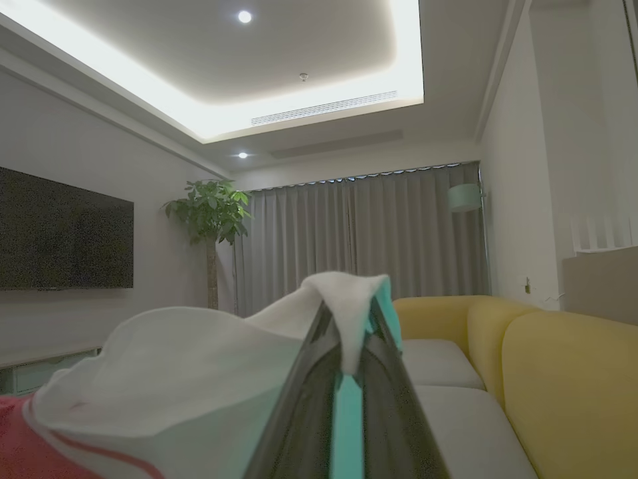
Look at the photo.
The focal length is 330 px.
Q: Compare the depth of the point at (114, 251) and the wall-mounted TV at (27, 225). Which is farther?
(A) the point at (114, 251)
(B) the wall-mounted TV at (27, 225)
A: (A)
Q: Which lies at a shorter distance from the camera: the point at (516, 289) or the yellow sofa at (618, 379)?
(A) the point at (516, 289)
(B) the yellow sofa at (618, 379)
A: (B)
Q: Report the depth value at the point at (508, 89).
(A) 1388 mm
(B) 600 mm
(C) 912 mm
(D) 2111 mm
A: (D)
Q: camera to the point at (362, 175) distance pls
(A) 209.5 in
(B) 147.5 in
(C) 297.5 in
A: (B)
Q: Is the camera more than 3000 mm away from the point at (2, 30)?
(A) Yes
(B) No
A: (B)
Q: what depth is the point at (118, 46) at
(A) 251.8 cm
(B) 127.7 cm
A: (A)
